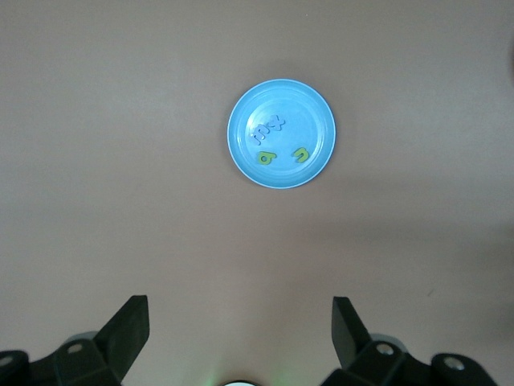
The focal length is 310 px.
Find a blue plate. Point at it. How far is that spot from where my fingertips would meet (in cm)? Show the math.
Where the fingertips would meet: pixel (240, 314), depth ≈ 16.4 cm
Blue plate: pixel (281, 133), depth ≈ 59.3 cm
Ahead = object depth - fingertip depth = 59.3 - 16.4 = 42.9 cm
Right of the fingertips ≈ 5.2 cm
Down from the fingertips ≈ -18.3 cm
Distance = sqrt(ahead^2 + right^2 + down^2) = sqrt(42.9^2 + 5.2^2 + (-18.3)^2) = 46.9 cm
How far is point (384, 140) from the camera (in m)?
0.594
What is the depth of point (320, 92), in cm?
58.2
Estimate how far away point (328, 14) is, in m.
0.557
